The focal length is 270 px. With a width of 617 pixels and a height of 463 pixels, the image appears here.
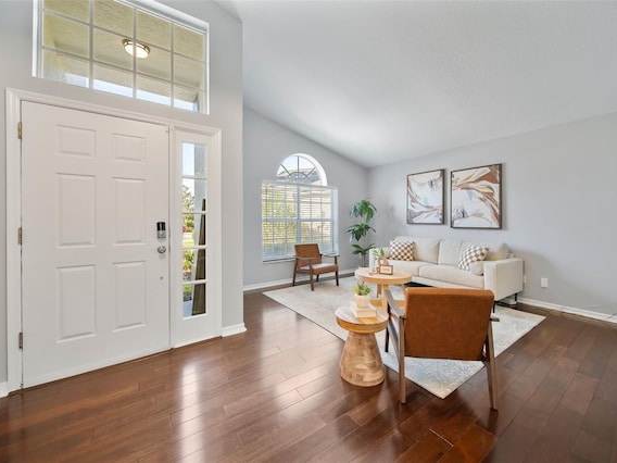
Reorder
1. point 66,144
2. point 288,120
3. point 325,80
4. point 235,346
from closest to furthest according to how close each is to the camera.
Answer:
point 66,144 < point 235,346 < point 325,80 < point 288,120

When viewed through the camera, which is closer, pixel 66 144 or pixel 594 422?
pixel 594 422

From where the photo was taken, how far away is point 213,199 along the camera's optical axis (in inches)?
109

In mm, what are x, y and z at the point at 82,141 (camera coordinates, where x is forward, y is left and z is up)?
(2207, 1736, 690)

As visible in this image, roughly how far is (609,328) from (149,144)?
16.5ft

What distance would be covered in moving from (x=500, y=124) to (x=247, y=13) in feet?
11.4

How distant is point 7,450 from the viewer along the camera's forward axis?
1495 millimetres

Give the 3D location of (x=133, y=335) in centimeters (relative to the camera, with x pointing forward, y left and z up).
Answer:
(241, 149, -89)

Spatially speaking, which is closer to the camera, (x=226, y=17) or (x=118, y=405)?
(x=118, y=405)

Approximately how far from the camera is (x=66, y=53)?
2.25 metres

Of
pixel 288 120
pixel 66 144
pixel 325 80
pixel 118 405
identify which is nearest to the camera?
pixel 118 405

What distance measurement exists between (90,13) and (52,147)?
1185mm

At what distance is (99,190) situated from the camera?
2264mm

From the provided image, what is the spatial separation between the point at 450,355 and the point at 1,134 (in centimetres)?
338

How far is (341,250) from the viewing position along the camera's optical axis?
6.02m

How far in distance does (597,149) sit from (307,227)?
4.45 metres

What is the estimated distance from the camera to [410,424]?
1565 millimetres

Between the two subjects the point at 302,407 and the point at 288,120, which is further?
the point at 288,120

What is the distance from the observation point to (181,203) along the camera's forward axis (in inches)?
103

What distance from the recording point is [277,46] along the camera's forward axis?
10.8 ft

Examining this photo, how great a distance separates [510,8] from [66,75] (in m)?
3.53

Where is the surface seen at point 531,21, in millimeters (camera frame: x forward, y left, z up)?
(2134, -1840, 1727)

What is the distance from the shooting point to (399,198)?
5.57 metres
